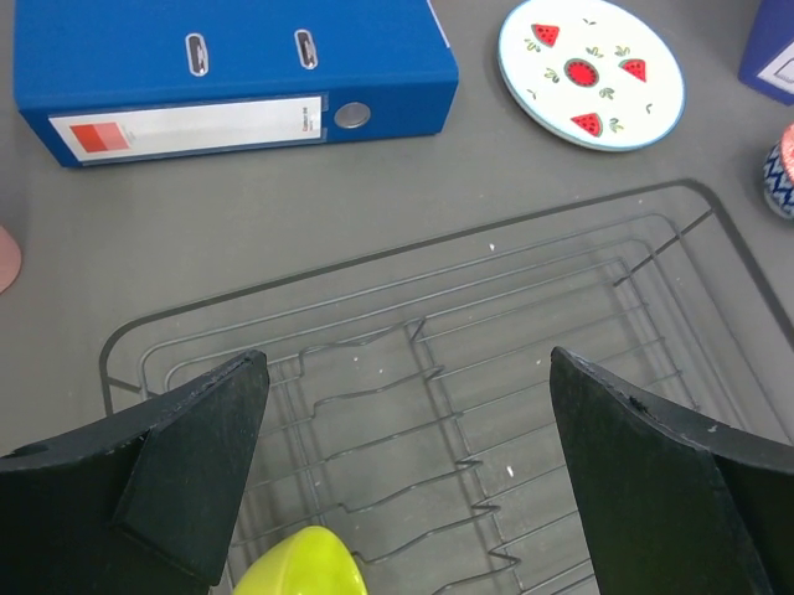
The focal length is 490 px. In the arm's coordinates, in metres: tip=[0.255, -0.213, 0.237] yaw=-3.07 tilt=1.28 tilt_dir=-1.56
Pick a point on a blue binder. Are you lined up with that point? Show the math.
Blue binder: pixel (122, 79)
Spot straight below the gripper: (350, 442)
Offset right in the image ≈ -0.177 m
Offset up in the image ≈ 0.226 m
Image right, in the arm's axes = (cos(yaw), sin(yaw)) = (cos(-3.07), sin(-3.07)) = (-0.997, -0.072)
Image up, in the arm's axes = (-sin(yaw), cos(yaw)) = (0.072, -0.997)
Move = offset right * image right + offset up * image up = -0.177 * (-0.997, -0.072) + 0.226 * (0.072, -0.997) = (0.193, -0.213) m
New position = tip + move = (0.255, -0.213) + (0.193, -0.213) = (0.448, -0.426) m
Distance to move = sqrt(0.193^2 + (-0.213)^2) = 0.287 m
Lined up (within 0.02 m)? 0.287 >= 0.02, so no
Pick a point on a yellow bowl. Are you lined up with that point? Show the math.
Yellow bowl: pixel (310, 563)
Spot straight below the gripper: (350, 442)
Offset right in the image ≈ -0.023 m
Offset up in the image ≈ -0.072 m
Image right, in the arm's axes = (cos(yaw), sin(yaw)) = (cos(-3.07), sin(-3.07)) = (-0.997, -0.072)
Image up, in the arm's axes = (-sin(yaw), cos(yaw)) = (0.072, -0.997)
Move = offset right * image right + offset up * image up = -0.023 * (-0.997, -0.072) + (-0.072) * (0.072, -0.997) = (0.018, 0.073) m
New position = tip + move = (0.255, -0.213) + (0.018, 0.073) = (0.273, -0.140) m
Distance to move = sqrt(0.018^2 + 0.073^2) = 0.075 m
Lined up (within 0.02 m)? 0.075 >= 0.02, so no
